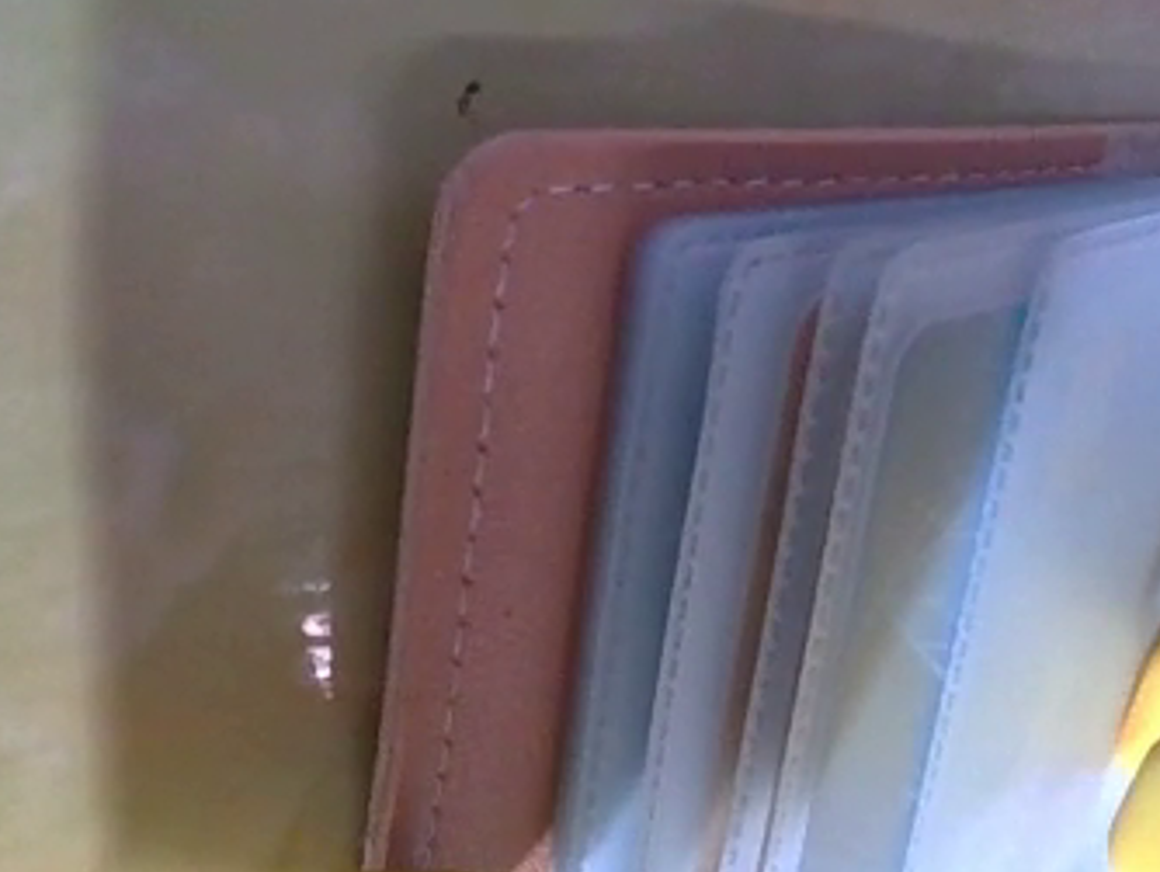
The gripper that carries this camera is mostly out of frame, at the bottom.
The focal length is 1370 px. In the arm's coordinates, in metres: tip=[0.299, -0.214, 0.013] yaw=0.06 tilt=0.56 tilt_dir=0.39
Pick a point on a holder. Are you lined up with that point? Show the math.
Holder: at (498, 505)
Going straight down, the gripper lands at: (401, 860)
Error right in the image ≈ 0.005 m
Error up in the image ≈ 0.027 m
Image right, in the arm's axes = (cos(yaw), sin(yaw)) = (cos(0.06), sin(0.06)) = (0.998, 0.060)
Image up, in the arm's axes = (-sin(yaw), cos(yaw)) = (-0.060, 0.998)
Move = error right * image right + error up * image up = 0.005 * (0.998, 0.060) + 0.027 * (-0.060, 0.998) = (0.003, 0.027) m
Target = tip + move = (0.299, -0.214) + (0.003, 0.027) = (0.302, -0.187) m
Distance to move = sqrt(0.003^2 + 0.027^2) = 0.027 m
Lined up (within 0.02 m)? 0.027 >= 0.02, so no
